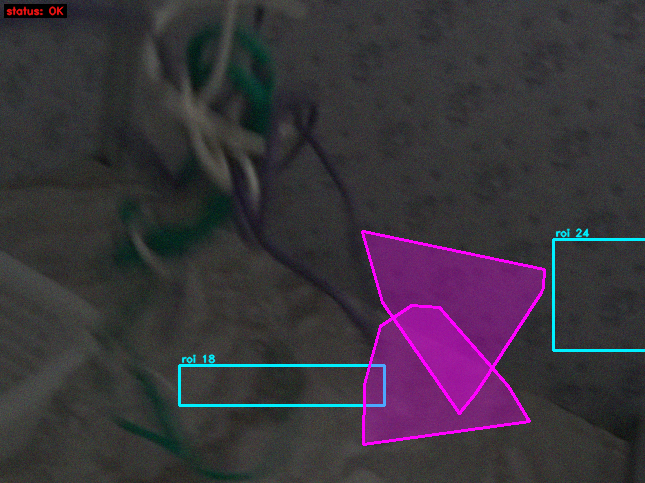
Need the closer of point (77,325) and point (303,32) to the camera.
point (77,325)
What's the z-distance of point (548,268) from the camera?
approximately 0.689 m
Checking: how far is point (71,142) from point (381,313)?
approximately 0.449 m
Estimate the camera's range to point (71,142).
approximately 0.842 m
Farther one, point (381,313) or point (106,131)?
point (106,131)
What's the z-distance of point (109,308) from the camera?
approximately 0.600 m
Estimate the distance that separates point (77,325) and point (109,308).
approximately 0.178 m
